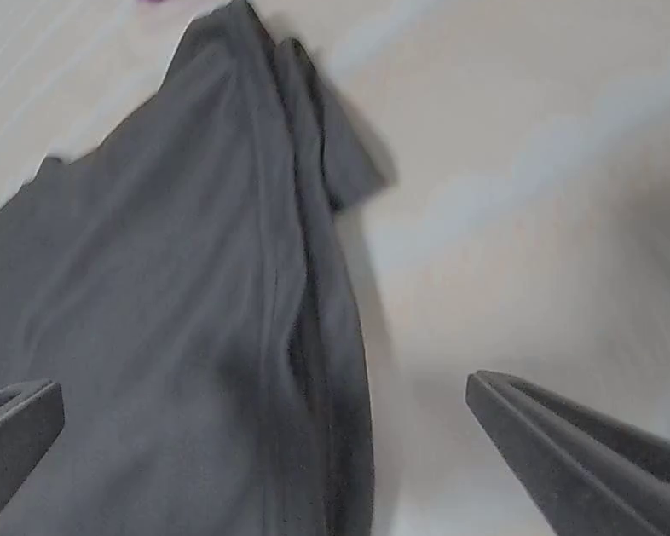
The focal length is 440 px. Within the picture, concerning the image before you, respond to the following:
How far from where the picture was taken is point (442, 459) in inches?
4.62

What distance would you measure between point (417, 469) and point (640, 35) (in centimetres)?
13.9

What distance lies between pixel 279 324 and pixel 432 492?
0.062m

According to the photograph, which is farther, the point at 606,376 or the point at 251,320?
the point at 251,320

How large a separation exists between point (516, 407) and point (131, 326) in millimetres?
132

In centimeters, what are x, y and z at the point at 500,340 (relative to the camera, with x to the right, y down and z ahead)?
(4.4, 2.0, 11.8)

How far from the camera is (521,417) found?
3.35 inches

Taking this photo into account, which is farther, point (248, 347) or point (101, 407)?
point (101, 407)

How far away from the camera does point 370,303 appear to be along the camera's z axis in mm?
135

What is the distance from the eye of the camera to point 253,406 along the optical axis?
0.432 ft

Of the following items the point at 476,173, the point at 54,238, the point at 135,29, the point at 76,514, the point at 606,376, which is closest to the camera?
the point at 606,376

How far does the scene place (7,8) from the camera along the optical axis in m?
0.394

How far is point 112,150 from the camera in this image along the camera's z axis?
0.188 metres

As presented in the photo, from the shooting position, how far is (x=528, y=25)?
0.416 ft

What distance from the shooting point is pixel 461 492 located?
0.372ft

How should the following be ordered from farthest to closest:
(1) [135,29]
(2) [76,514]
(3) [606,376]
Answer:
(1) [135,29] → (2) [76,514] → (3) [606,376]

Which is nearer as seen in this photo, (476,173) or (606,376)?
(606,376)

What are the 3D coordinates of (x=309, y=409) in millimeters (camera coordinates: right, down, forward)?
(-6, 39, 122)

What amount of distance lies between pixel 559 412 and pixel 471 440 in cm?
3.7

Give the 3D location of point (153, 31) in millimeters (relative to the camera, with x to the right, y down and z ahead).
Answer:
(-105, -137, 219)

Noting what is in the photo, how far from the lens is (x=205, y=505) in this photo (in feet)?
0.428

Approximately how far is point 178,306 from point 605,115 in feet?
0.486
